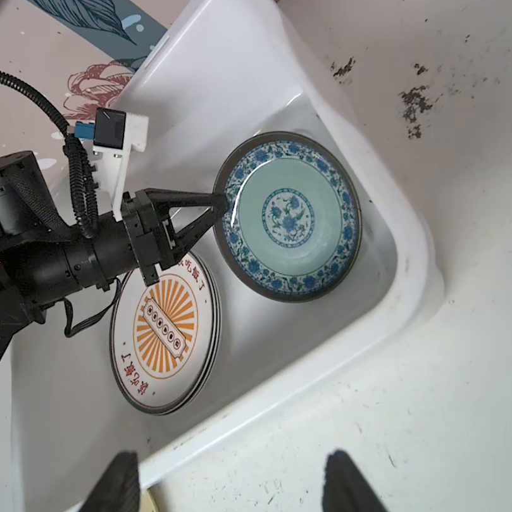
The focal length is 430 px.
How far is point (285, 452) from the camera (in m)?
0.385
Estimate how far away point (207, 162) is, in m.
0.501
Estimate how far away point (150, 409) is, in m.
0.464
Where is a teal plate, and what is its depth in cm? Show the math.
Position in the image: (289, 224)
Edges: (286, 132), (289, 300)
Size in the image = sqrt((289 - 286)^2 + (300 - 132)^2) = 168 px
True size: about 14.2 cm
Depth = focal length * true size / size in the image = 430 * 14.2 / 168 = 36.3 cm
